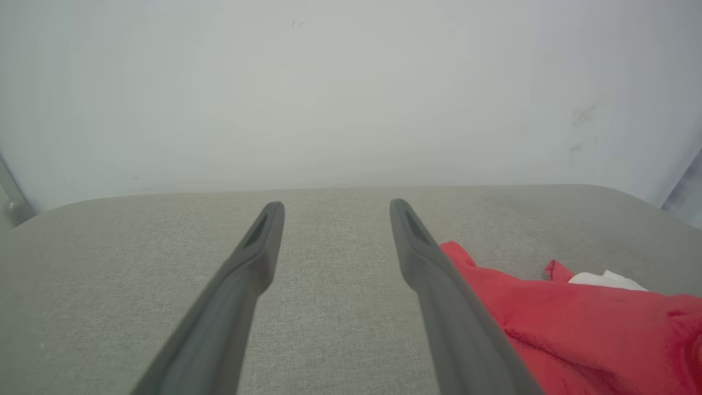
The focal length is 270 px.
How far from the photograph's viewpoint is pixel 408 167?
0.678m

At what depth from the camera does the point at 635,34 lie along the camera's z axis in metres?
0.589

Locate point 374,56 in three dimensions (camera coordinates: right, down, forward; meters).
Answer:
(0.054, -0.271, 0.545)

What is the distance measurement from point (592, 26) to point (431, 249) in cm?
81.6

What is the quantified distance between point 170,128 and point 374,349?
586 millimetres

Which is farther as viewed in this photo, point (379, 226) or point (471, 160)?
point (471, 160)

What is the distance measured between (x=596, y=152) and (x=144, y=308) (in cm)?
104.6

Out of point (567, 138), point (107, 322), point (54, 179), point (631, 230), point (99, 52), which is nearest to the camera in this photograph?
point (107, 322)

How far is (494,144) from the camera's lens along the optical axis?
67.9cm

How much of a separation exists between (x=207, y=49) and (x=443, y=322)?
603 mm

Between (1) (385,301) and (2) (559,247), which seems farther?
(2) (559,247)

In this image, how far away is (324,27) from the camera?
0.508m

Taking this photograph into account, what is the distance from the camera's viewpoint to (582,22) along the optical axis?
1.849 feet

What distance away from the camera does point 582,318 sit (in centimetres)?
20.1

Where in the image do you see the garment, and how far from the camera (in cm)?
(576, 323), 20.0 cm

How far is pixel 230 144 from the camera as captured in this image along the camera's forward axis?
59.3cm

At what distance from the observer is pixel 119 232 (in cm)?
32.8

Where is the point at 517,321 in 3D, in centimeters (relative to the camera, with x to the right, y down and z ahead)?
(14.3, 11.3, 22.2)
